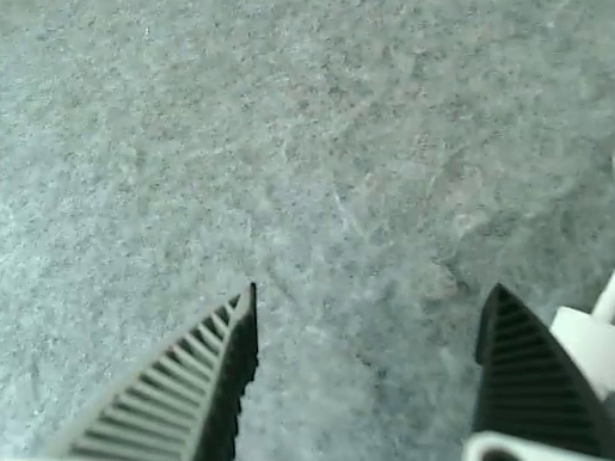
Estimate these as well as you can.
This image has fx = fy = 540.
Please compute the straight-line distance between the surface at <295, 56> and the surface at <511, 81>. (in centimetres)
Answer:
9.0 cm.
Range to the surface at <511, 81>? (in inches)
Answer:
7.8 in.
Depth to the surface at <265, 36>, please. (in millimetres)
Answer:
241 mm.
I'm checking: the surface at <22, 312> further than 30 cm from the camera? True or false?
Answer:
False.
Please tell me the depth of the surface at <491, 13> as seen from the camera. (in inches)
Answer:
8.3 in.
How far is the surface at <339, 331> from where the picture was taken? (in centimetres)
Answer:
18.4 cm.
